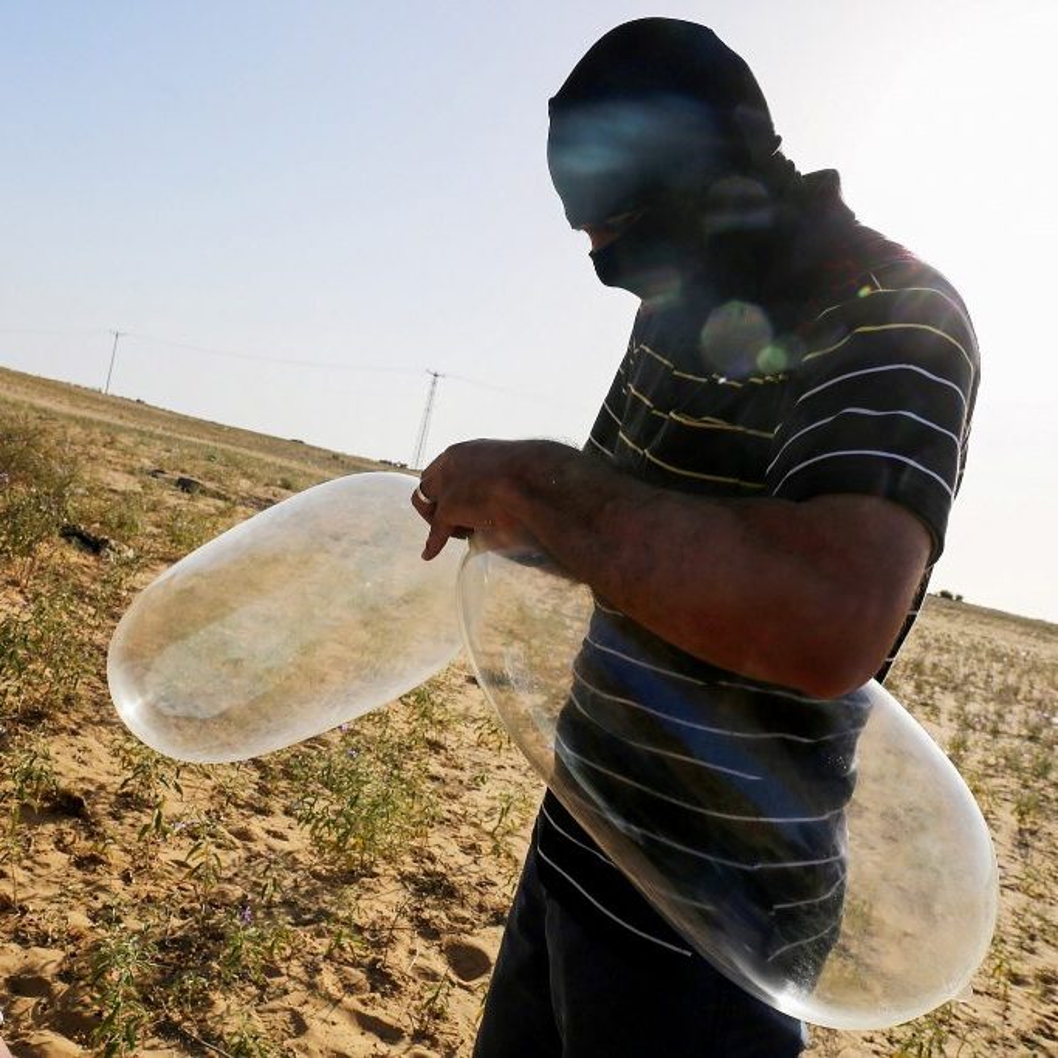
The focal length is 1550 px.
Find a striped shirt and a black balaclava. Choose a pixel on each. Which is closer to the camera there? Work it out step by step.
Striped shirt: pixel (714, 725), depth: about 122.0 cm
Black balaclava: pixel (665, 152), depth: about 135.7 cm
Comparison: 122.0 < 135.7
Answer: striped shirt
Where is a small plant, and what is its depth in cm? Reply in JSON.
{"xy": [363, 792], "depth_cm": 326.9}
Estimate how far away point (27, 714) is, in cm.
328.5
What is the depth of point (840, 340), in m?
1.130
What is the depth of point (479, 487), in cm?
125.8
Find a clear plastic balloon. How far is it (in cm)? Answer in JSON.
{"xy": [744, 801], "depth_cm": 122.5}
